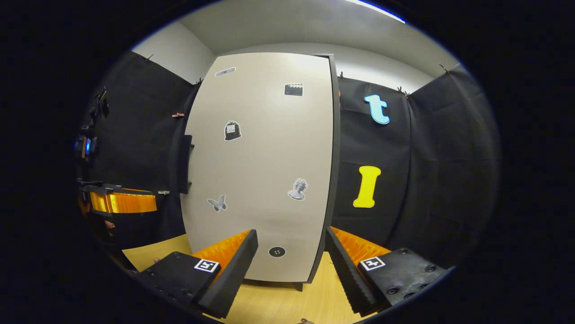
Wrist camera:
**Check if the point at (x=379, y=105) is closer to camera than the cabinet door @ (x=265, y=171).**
no

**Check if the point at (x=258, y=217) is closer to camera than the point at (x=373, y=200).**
yes

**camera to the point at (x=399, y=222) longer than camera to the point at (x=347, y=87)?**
no

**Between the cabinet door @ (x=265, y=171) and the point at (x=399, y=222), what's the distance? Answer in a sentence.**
The 3D distance between the cabinet door @ (x=265, y=171) and the point at (x=399, y=222) comes to 103.6 centimeters.

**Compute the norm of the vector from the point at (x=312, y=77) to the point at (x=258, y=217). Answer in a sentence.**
The point at (x=312, y=77) and the point at (x=258, y=217) are 40.8 centimeters apart.

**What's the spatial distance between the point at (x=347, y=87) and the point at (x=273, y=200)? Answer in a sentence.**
Measured point to point, the point at (x=347, y=87) and the point at (x=273, y=200) are 105.6 centimeters apart.

